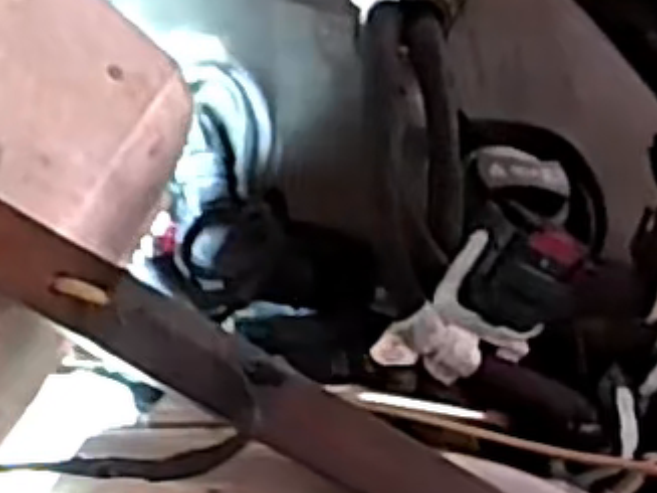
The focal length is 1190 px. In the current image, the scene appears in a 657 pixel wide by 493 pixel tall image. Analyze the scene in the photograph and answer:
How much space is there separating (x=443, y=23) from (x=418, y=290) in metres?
0.13

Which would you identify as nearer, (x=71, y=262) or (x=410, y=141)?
(x=71, y=262)

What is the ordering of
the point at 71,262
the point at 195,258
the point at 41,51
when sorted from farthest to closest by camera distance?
the point at 195,258
the point at 41,51
the point at 71,262

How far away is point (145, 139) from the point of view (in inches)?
19.27

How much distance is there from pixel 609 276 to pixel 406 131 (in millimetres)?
126

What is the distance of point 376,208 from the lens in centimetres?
52.3

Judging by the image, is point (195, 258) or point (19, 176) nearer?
point (19, 176)

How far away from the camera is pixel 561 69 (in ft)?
2.19

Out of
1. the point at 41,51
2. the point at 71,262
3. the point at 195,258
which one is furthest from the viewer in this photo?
the point at 195,258

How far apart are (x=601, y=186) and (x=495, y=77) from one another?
0.282 feet

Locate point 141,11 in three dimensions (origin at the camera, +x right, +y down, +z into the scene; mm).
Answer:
(-92, -115, 586)

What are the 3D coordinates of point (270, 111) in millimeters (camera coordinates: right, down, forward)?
(-29, -65, 578)

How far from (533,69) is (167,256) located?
0.821ft

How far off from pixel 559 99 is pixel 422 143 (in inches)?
5.31

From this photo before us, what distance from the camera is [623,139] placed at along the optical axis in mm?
644

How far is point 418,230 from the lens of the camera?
0.53 m

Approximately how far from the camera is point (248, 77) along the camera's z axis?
578 millimetres

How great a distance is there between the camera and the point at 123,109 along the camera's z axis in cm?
48.1

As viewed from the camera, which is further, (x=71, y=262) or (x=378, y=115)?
(x=378, y=115)

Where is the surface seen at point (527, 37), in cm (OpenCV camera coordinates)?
(10.7, -11.3, 67.5)

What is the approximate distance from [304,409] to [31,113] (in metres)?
0.16

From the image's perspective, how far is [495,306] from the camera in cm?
48.9

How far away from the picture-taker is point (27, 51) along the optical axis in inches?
18.24
